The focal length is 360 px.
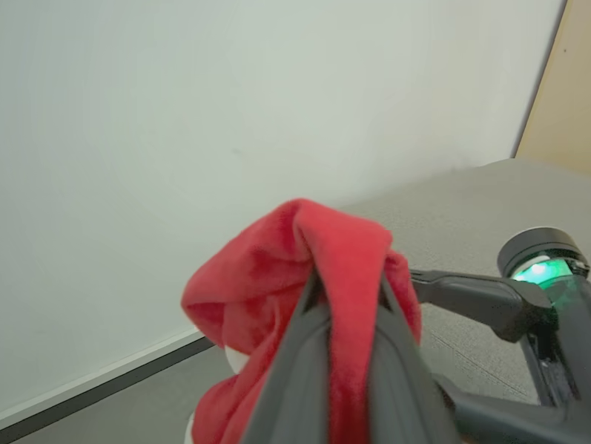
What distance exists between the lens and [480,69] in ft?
3.643

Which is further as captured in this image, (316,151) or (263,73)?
(316,151)

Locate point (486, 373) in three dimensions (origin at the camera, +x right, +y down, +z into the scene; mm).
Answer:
(235, 187, 415)

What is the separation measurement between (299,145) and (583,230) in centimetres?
62.8

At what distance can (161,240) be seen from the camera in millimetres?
658

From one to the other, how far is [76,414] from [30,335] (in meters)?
0.217

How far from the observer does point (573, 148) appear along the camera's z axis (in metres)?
1.164

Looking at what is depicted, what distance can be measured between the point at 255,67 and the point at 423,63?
1.696 ft

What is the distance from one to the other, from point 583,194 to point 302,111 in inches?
26.84

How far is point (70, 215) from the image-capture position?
21.82 inches

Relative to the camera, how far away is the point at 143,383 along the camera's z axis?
75.6cm

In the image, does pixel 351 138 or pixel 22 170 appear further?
pixel 351 138

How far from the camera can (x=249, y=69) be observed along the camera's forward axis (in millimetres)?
640

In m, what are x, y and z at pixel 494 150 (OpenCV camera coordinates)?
(0.826, -0.299, 1.421)

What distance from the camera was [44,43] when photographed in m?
0.463

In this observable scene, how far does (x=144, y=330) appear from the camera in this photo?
707mm

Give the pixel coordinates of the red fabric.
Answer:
(277, 272)

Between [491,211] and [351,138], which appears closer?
[491,211]
